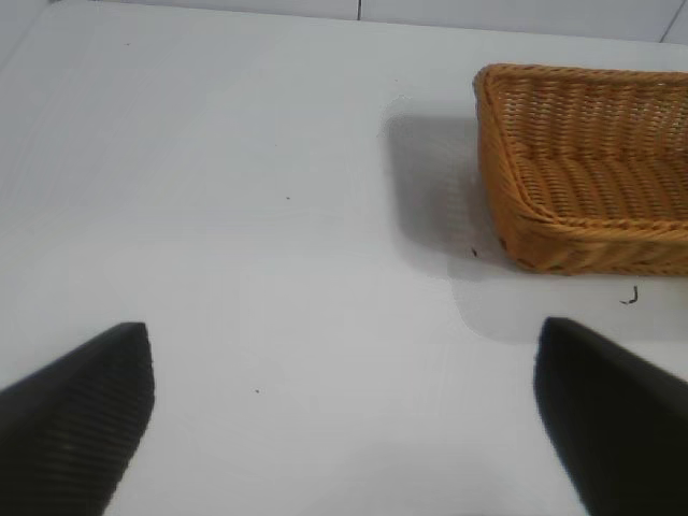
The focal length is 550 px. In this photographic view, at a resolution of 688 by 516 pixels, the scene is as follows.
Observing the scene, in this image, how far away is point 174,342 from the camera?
393 millimetres

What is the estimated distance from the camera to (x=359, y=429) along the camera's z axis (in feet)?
1.20

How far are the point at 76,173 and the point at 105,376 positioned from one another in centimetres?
44.1

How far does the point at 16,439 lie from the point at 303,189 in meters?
0.43

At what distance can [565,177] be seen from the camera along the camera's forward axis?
0.51m

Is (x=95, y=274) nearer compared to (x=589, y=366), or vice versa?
(x=589, y=366)

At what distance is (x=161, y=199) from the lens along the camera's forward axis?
478mm

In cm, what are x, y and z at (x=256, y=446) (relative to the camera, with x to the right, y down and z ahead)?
(-5.9, 12.9, 35.2)

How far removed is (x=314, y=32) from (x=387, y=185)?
0.837ft

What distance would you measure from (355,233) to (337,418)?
161mm

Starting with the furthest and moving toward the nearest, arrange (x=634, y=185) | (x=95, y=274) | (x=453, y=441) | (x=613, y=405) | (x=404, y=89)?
1. (x=404, y=89)
2. (x=634, y=185)
3. (x=95, y=274)
4. (x=453, y=441)
5. (x=613, y=405)

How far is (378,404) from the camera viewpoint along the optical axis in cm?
37.6

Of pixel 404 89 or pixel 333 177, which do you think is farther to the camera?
pixel 404 89

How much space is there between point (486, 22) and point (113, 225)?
0.50 m

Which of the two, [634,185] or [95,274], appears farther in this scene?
[634,185]

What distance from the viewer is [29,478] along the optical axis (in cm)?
7.9

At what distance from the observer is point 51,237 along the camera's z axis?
44.3 centimetres

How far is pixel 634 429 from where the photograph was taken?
8.8 centimetres

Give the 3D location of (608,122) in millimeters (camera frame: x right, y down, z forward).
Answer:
(242, -113, 523)

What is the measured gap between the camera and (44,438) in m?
0.08

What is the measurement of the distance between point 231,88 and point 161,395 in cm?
33.5

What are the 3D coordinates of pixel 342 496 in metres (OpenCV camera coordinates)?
(-0.005, 0.153, 0.337)

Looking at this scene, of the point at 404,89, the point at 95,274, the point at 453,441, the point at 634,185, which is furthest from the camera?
the point at 404,89
